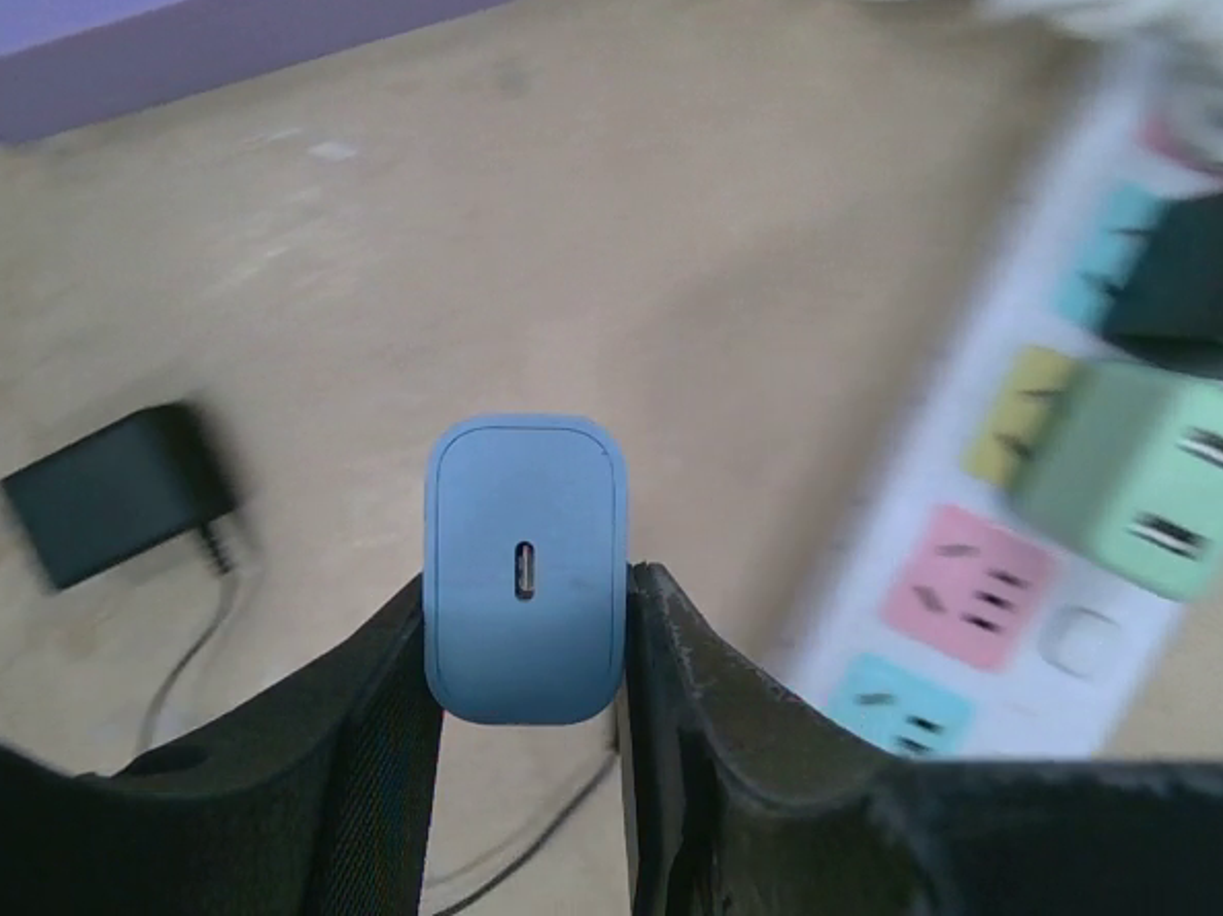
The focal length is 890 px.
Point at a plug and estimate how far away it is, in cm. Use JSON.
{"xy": [1147, 482], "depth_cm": 16.4}
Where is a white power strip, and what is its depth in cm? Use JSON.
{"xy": [1032, 705], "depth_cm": 21.7}
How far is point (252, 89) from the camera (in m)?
0.24
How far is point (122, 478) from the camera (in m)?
0.23
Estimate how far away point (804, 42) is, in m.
0.23
